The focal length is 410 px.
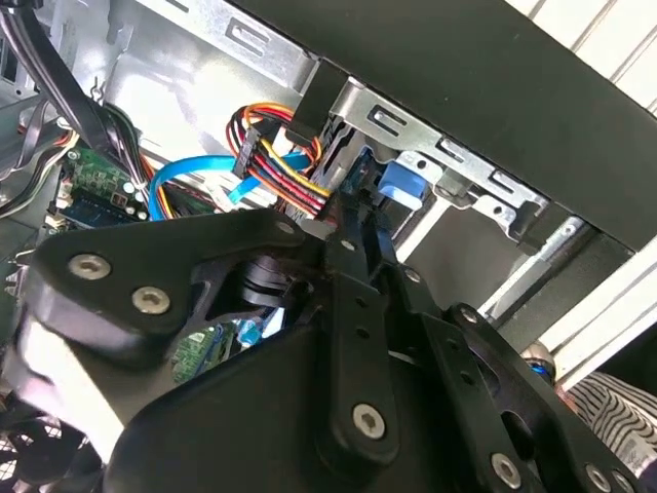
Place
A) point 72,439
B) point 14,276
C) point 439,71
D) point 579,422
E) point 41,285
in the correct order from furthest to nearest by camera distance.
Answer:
point 72,439 → point 14,276 → point 439,71 → point 579,422 → point 41,285

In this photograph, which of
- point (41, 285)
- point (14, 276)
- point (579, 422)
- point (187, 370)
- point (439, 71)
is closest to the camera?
point (41, 285)

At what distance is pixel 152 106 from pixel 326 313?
0.856ft

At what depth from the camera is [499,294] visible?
16.3 cm

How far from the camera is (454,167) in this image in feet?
0.44

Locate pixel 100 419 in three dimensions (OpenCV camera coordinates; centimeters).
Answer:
(-3.5, 2.7, 6.3)

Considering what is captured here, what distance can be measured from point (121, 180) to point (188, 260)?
252 mm

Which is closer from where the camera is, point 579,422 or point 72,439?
point 579,422

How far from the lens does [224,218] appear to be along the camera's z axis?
102 millimetres

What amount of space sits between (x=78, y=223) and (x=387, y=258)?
25.4 cm

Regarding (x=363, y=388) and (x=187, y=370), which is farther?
(x=187, y=370)

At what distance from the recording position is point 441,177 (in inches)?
5.89

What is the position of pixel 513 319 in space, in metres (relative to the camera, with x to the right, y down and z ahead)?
(0.075, 0.030, 0.161)

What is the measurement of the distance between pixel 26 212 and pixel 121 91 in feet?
0.43

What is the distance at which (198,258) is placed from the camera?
0.09m

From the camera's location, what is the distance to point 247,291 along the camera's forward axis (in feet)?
0.35

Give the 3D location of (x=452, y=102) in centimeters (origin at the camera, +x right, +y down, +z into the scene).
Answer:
(3.6, -4.1, 11.7)

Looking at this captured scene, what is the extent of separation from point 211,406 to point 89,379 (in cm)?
2.0

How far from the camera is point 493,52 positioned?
0.11 metres

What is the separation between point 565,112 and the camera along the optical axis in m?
0.12

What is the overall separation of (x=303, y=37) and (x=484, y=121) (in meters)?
0.06

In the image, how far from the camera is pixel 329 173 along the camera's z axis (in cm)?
16.7

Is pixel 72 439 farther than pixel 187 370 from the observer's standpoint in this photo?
No
